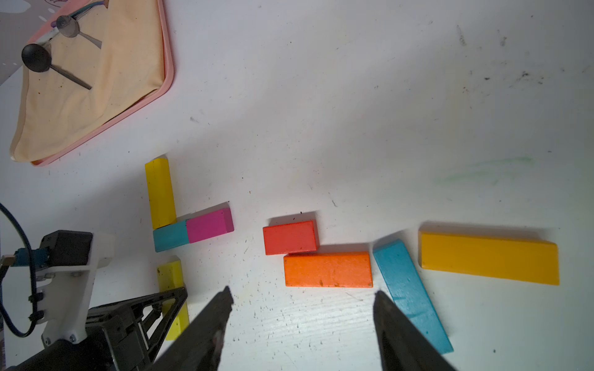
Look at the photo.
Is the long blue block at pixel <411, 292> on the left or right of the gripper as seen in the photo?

Hmm, right.

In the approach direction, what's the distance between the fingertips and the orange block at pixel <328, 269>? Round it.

9 cm from the fingertips.

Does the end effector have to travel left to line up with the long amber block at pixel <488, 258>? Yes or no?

no

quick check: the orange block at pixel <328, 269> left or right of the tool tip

Right, I think.

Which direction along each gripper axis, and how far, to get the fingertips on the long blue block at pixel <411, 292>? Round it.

In gripper coordinates, the offset from the fingertips to the long blue block at pixel <411, 292> is 10 cm right, 8 cm down and 7 cm forward.

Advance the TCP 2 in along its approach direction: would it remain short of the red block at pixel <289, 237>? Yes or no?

yes

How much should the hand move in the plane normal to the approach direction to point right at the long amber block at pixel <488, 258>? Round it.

The in-plane displacement from the gripper axis to the long amber block at pixel <488, 258> amounts to 16 cm right and 4 cm down.

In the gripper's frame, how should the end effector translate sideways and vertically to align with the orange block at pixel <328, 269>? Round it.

Aligning the claw with the orange block at pixel <328, 269> in the gripper frame takes 3 cm right and 8 cm down.

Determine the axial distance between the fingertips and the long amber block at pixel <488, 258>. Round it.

The long amber block at pixel <488, 258> is 7 cm ahead.

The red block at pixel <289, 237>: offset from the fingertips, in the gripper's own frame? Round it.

The hand-frame displacement from the fingertips to the red block at pixel <289, 237> is 1 cm left, 6 cm down and 12 cm forward.

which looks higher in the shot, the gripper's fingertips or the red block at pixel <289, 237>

In the shot, the red block at pixel <289, 237> appears higher than the gripper's fingertips.

